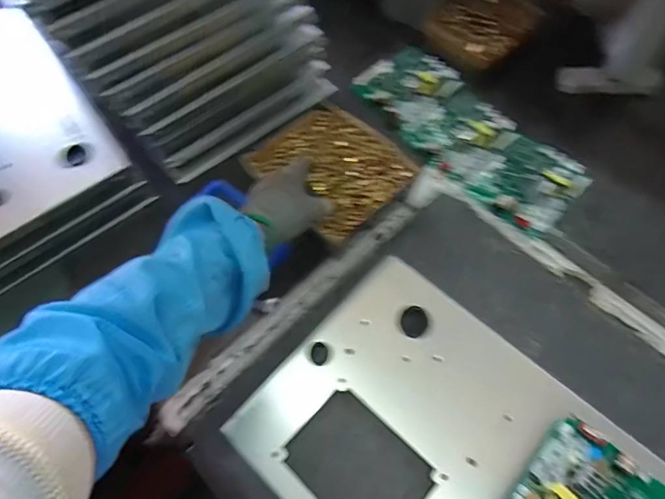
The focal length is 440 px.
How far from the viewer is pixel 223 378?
556 millimetres

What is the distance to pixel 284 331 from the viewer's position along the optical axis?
57.8cm

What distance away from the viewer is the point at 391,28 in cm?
87.8

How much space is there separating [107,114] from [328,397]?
0.470m

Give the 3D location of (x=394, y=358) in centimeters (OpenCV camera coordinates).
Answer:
(7.7, 13.5, 55.0)

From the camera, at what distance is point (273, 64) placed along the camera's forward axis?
68.2cm

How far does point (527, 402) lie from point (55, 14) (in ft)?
2.234

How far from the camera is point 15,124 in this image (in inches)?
37.53

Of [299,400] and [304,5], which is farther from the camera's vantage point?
[304,5]

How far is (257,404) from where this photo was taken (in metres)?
0.515

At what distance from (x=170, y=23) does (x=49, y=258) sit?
1.197 ft

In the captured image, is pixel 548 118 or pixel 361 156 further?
pixel 548 118

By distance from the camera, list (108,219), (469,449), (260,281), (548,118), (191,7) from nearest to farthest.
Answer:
(260,281) → (469,449) → (191,7) → (108,219) → (548,118)

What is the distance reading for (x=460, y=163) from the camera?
0.701 meters

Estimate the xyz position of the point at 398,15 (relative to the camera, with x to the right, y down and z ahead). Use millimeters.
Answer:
(126, -449, 849)

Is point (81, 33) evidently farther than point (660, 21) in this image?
No

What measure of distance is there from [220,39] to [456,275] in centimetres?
46.9

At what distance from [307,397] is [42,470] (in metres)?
0.342

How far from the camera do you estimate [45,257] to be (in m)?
0.624

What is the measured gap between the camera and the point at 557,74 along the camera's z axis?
2.608ft

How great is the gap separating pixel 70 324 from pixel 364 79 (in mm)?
651

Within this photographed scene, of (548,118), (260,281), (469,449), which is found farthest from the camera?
(548,118)

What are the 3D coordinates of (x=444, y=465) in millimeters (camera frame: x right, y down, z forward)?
(123, 238, 488)
